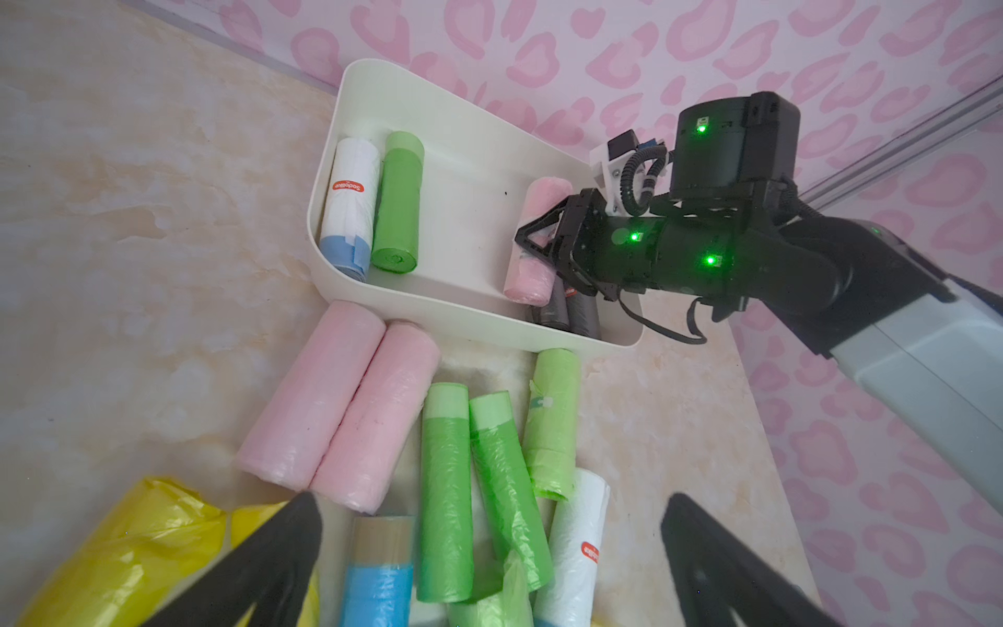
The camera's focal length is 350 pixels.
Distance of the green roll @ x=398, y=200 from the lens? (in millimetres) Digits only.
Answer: 344
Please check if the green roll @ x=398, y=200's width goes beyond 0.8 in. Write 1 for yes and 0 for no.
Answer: 1
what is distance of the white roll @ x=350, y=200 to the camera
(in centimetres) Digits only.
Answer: 31
